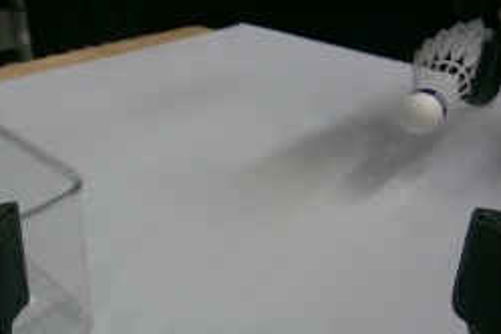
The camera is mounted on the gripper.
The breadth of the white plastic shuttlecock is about 3.9 centimeters.
